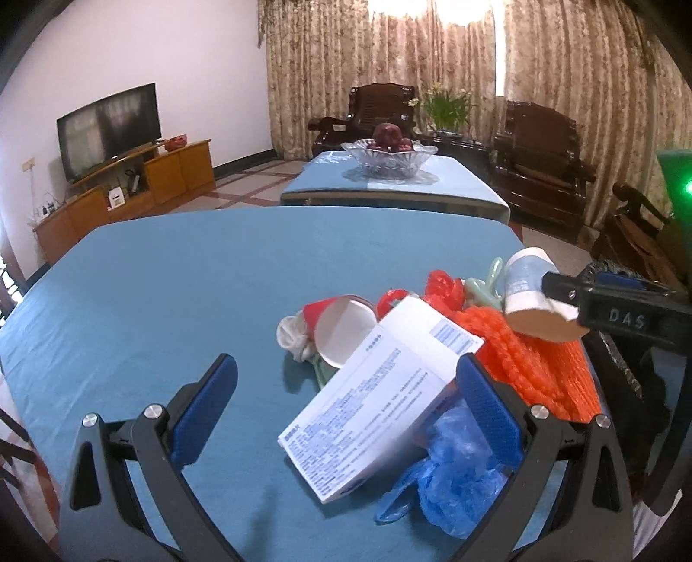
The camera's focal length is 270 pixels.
How much distance lies between point (288, 83) and point (333, 448), point to point, in millimeters? Number only. -> 3991
How much distance lies between point (469, 311) and point (198, 119), point to point, in millimeters? Number only. -> 3484
How much distance lies between point (485, 384) and point (452, 378), point to point, in millimeters? Number only. -> 36
How far away from the viewer does point (288, 83) sit, in millimeters? Number only. -> 2820
What is the distance between the camera and point (498, 386), in millimeters? Number only. -> 82
Determine whether point (452, 378) is positioned farther from the camera than point (198, 119). Reply YES or NO. -> NO
